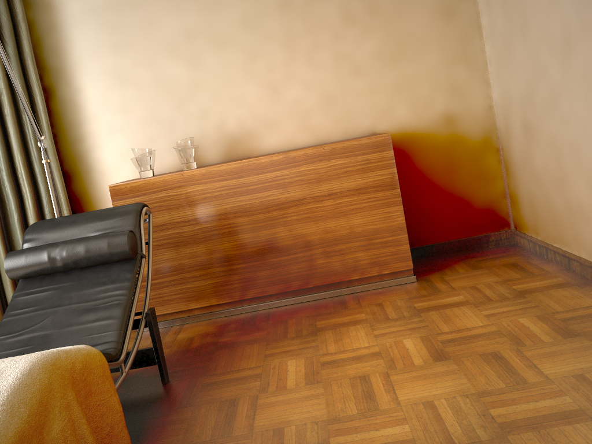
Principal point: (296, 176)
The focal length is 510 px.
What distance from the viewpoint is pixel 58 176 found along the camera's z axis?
3.17 metres

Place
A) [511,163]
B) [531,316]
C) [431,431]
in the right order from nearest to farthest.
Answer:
[431,431]
[531,316]
[511,163]

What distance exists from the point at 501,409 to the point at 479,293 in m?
1.07

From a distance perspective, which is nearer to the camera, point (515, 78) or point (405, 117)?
point (515, 78)

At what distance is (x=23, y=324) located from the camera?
210 centimetres

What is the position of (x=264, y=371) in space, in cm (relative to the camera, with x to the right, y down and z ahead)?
(-14, 85, 222)

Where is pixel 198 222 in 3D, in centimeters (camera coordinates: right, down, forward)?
(-57, 27, 300)

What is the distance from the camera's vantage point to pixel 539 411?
5.21 feet

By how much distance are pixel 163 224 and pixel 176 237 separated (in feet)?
0.35

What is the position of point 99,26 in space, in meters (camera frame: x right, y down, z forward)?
(-1.29, -0.98, 3.34)

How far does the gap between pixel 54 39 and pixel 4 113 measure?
634mm

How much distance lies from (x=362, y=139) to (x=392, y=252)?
691 mm

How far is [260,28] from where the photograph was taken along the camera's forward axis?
3343 mm

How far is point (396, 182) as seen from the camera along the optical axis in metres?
2.98

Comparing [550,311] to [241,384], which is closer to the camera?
[241,384]

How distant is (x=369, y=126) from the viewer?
11.1 feet

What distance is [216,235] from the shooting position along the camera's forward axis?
300cm

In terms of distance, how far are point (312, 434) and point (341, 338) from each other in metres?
0.75

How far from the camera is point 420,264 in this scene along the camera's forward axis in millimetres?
3371

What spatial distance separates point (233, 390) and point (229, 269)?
986 millimetres

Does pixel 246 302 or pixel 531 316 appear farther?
pixel 246 302

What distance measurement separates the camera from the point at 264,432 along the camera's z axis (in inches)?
68.9

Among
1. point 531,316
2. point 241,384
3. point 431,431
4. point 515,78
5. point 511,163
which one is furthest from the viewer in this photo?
point 511,163
